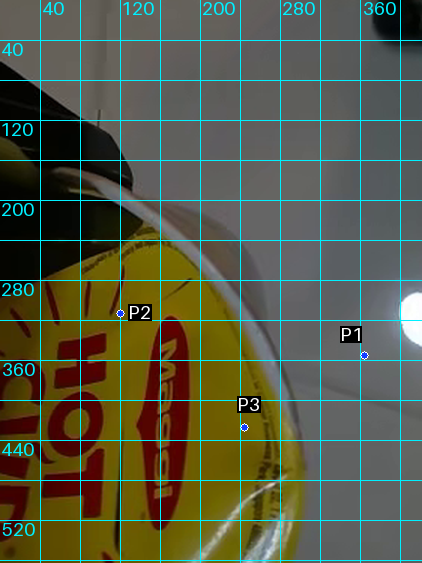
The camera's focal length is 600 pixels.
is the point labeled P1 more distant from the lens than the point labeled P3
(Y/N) Y
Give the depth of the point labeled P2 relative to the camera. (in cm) 12.9 cm
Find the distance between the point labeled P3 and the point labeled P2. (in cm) 4.3 cm
